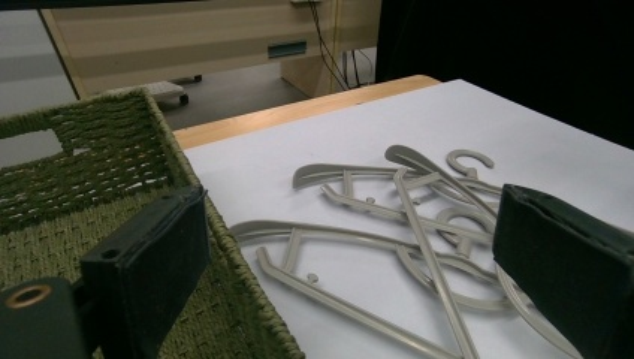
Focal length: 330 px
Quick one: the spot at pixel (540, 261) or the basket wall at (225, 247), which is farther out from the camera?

the basket wall at (225, 247)

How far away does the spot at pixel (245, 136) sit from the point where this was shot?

47.9 cm

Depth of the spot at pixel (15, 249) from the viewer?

29.7 cm

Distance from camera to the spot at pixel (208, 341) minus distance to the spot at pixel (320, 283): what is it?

-4.9 cm

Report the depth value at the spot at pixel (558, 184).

42.4 cm

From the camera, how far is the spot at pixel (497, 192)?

39.8 cm

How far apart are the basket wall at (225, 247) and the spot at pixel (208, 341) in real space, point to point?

11.8 cm

